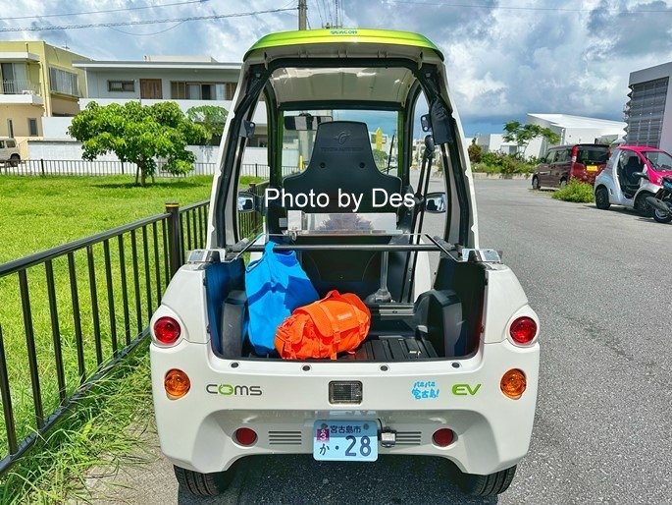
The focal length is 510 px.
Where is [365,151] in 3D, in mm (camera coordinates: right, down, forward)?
(210, -717, 3662)

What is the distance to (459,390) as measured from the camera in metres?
2.10

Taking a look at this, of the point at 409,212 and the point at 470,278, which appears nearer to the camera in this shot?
the point at 470,278

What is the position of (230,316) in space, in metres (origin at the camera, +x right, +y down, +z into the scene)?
(-0.51, 0.31, 2.46)

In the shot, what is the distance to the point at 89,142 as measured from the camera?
61.2ft

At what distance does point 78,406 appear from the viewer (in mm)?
3092

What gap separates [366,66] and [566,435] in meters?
2.53

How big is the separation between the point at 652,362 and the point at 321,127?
336cm

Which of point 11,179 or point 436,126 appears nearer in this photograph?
point 436,126

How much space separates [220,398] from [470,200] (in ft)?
5.27

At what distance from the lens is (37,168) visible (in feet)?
95.9

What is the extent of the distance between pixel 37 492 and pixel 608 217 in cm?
1498

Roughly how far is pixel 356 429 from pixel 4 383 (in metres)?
1.61

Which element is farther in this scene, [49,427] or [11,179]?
[11,179]

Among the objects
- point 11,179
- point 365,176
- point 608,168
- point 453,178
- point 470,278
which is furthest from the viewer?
point 11,179

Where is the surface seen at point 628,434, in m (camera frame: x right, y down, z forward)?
(1.83, 1.14, 3.21)

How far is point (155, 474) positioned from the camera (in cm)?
276

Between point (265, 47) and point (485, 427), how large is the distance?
1980 mm

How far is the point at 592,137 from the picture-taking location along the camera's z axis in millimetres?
43594

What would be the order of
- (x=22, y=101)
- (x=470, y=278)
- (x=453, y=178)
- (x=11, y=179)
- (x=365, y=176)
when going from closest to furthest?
1. (x=470, y=278)
2. (x=453, y=178)
3. (x=365, y=176)
4. (x=11, y=179)
5. (x=22, y=101)

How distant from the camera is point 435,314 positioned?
275cm

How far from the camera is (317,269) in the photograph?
3.72 meters

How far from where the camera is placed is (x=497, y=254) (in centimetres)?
238
